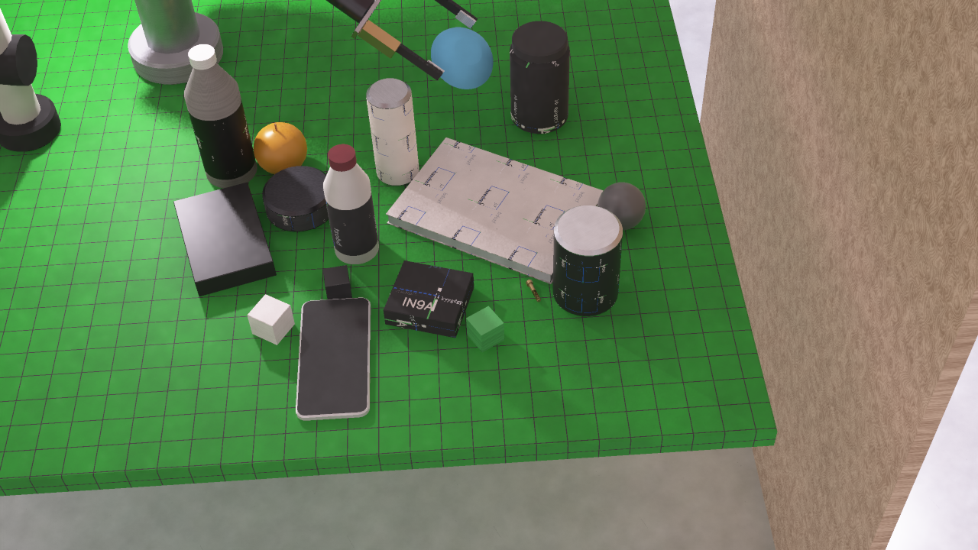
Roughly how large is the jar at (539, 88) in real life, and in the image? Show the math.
Real size ≈ 14.1 cm
Endpoints: (539, 21), (539, 133)
Size in pixels = 133 - 21 = 112 px
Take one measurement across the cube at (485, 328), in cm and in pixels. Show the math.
Real size ≈ 4.1 cm
Endpoints: (476, 312), (494, 345)
Size in pixels = √((494 - 476)² + (345 - 312)²) = 38 px
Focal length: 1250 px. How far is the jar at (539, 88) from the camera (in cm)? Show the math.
Distance = focal length · real size / size in pixels = 1250 · 14.1 / 112 = 157.4 cm
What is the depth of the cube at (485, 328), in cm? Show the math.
Distance = focal length · real size / size in pixels = 1250 · 4.1 / 38 = 134.9 cm
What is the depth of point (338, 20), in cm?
176.3
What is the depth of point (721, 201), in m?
2.195
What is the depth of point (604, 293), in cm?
136.8
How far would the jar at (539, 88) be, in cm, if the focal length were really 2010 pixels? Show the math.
Distance = focal length · real size / size in pixels = 2010 · 14.1 / 112 = 253.0 cm
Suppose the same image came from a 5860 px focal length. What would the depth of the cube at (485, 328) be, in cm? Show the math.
Distance = focal length · real size / size in pixels = 5860 · 4.1 / 38 = 632.3 cm
